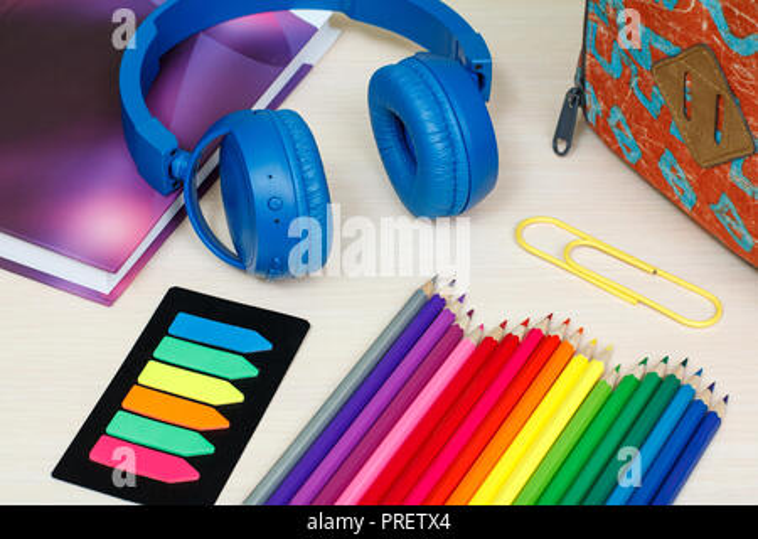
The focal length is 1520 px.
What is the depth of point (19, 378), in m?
0.69
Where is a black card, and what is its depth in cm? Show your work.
Pixel: (184, 400)
Edges: (100, 490), (268, 312)
Apparent size = sqrt((268 - 100)**2 + (490 - 312)**2) = 245 px
Actual size ~ 10.9 cm
Depth = focal length * actual size / apparent size = 1520 * 10.9 / 245 = 67.6 cm
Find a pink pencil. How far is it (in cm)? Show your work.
Pixel: (475, 416)
Edges: (410, 504), (548, 319)
Apparent size = sqrt((548 - 410)**2 + (504 - 319)**2) = 231 px
Actual size ~ 10.0 cm
Depth = focal length * actual size / apparent size = 1520 * 10.0 / 231 = 65.8 cm
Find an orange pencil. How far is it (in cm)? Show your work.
Pixel: (494, 418)
Edges: (430, 504), (566, 320)
Apparent size = sqrt((566 - 430)**2 + (504 - 320)**2) = 229 px
Actual size ~ 9.8 cm
Depth = focal length * actual size / apparent size = 1520 * 9.8 / 229 = 65.0 cm
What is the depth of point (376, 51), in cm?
83.2
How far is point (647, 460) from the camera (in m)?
0.65
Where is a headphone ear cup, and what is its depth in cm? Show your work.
Pixel: (307, 181)
Edges: (290, 112), (325, 261)
Apparent size = sqrt((325 - 290)**2 + (261 - 112)**2) = 153 px
Actual size ~ 6.9 cm
Depth = focal length * actual size / apparent size = 1520 * 6.9 / 153 = 68.5 cm
